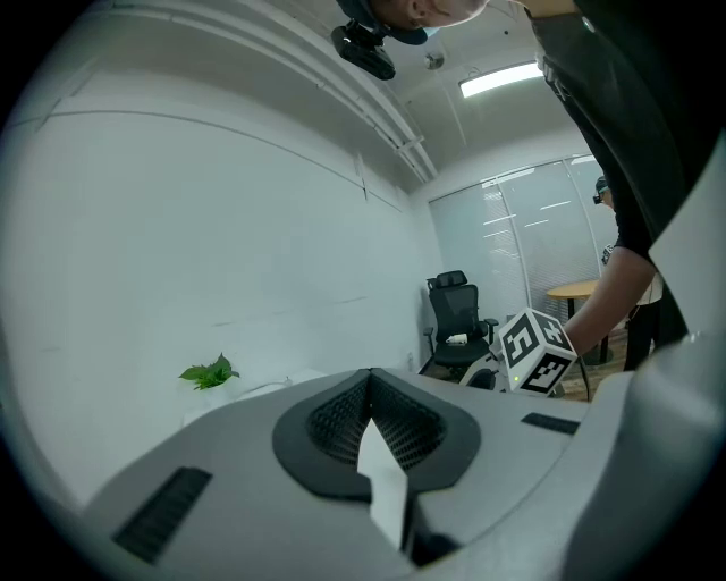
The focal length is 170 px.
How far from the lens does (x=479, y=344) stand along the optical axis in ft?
4.82

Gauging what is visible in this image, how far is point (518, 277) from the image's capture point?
1820mm

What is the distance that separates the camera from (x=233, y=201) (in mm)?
640

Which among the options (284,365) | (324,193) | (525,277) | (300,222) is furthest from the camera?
(525,277)

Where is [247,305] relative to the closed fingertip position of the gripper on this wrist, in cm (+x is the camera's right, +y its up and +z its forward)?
(-52.8, -1.4, 55.2)

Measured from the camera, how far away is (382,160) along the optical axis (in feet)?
6.85

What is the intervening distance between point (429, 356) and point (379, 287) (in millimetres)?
1370

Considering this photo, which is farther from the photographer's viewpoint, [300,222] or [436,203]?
[436,203]

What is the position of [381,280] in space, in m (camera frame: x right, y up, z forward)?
(0.134, 0.085, 1.512)

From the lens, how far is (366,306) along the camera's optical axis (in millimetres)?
1297

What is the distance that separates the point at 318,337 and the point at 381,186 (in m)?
1.85

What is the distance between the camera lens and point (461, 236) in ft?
7.30

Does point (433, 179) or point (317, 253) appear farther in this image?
point (433, 179)

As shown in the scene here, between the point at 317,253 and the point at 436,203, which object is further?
the point at 436,203

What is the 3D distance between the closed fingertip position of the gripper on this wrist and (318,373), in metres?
0.75

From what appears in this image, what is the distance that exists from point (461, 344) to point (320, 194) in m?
1.85

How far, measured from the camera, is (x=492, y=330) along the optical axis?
51.48 inches

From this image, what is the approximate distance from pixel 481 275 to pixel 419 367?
1506 mm

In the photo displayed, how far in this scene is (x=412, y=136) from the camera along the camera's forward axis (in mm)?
1486

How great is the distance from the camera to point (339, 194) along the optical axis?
1261 mm

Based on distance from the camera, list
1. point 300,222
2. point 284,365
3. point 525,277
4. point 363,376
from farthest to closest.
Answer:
point 525,277, point 300,222, point 284,365, point 363,376

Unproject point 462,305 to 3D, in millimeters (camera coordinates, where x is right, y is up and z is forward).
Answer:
(1027, -166, 1700)

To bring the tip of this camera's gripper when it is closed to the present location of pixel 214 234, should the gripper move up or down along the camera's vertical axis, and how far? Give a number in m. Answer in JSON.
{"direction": "up", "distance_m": 0.295}

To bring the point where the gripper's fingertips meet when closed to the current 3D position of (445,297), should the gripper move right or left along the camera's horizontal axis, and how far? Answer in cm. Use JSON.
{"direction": "right", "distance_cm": 86.4}

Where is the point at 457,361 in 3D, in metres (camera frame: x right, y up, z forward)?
(0.782, -0.612, 1.312)

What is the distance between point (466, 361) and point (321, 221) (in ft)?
5.15

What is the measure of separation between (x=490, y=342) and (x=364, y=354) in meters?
1.17
